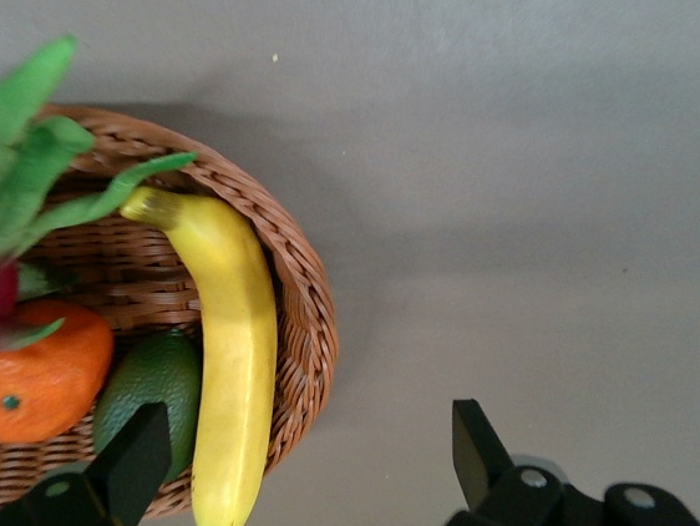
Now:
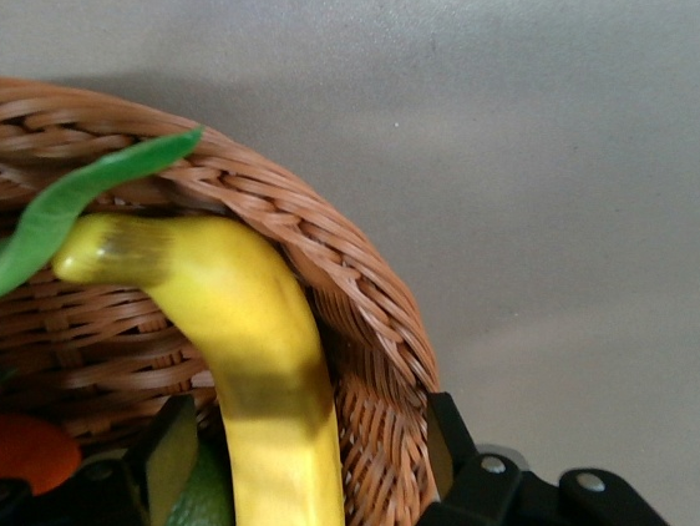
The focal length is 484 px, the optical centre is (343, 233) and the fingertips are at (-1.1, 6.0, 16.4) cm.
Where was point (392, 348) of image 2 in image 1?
[305, 290]
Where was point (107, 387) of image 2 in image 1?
[135, 299]
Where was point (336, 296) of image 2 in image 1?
[277, 254]
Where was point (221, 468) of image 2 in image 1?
[197, 357]
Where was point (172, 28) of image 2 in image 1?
[204, 79]
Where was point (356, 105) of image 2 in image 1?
[317, 138]
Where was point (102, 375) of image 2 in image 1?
[133, 291]
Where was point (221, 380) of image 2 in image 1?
[202, 295]
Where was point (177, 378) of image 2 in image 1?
[179, 300]
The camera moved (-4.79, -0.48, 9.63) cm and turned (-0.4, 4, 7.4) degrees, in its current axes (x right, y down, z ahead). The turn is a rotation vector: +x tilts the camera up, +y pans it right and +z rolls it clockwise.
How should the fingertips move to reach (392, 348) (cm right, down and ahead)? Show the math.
Match in image 1: (305, 290)
Lens distortion: small
With the camera's turn undone = (305, 290) rotated by (0.4, -4, -7.4) degrees = (278, 294)
Shift in x = 278 - 392 = -114 px
Pixels from centre = 278 - 343 = -65 px
Depth = (focal length × move right - pixels from centre × move ahead) / shift = (484 × (-4.79) - (-65) × 9.63) / (-114) = (-2318.36 - (-625.95)) / (-114) = -1692.41 / (-114) = 14.8 cm
Right of the camera = (x - centre x) × depth / focal length = (392 - 343) × 14.8 / 484 = 1.5 cm
Down from the camera = (y - centre y) × depth / focal length = (348 - 233) × 14.8 / 484 = 3.5 cm
Offset = (right, down, depth) - fingertips = (1.5, 3.5, 14.8) - (-1.1, 6.0, 16.4) = (2.6, -2.5, -1.6) cm
Between the fingers? no
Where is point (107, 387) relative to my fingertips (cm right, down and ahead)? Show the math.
Match in image 1: (135, 299)
Lens distortion: small
With the camera's turn undone = (135, 299) rotated by (0.4, -4, -7.4) degrees = (105, 327)
Shift in y = 327 - 387 = -60 px
Pixels from centre = 327 - 233 = 94 px
Depth = (focal length × move down - pixels from centre × move ahead) / shift = (484 × (-0.48) - 94 × 9.63) / (-60) = (-232.32 - 905.22) / (-60) = -1137.54 / (-60) = 19.0 cm
Right of the camera = (x - centre x) × depth / focal length = (107 - 343) × 19.0 / 484 = -9.3 cm
Down from the camera = (y - centre y) × depth / focal length = (387 - 233) × 19.0 / 484 = 6.0 cm
Offset = (right, down, depth) - fingertips = (-9.3, 6.0, 19.0) - (-1.1, 6.0, 16.4) = (-8.2, 0.0, 2.6) cm
Between the fingers? no
